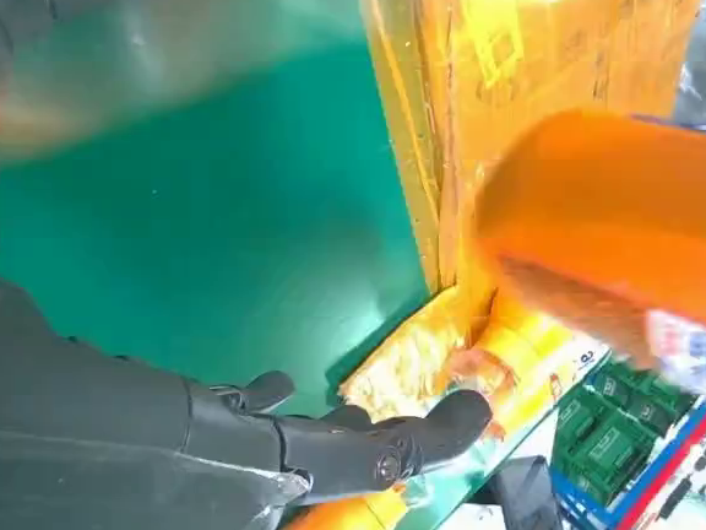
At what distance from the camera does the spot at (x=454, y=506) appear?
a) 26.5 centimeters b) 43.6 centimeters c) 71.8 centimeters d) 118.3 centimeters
c
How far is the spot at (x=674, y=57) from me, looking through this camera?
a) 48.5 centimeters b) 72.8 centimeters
a
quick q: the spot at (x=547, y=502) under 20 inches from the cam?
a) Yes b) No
b
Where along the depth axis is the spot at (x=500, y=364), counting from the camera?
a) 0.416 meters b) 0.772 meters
a
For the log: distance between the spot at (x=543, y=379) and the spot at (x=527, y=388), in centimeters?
3.1 centimeters
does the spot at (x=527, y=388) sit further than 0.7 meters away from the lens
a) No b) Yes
a
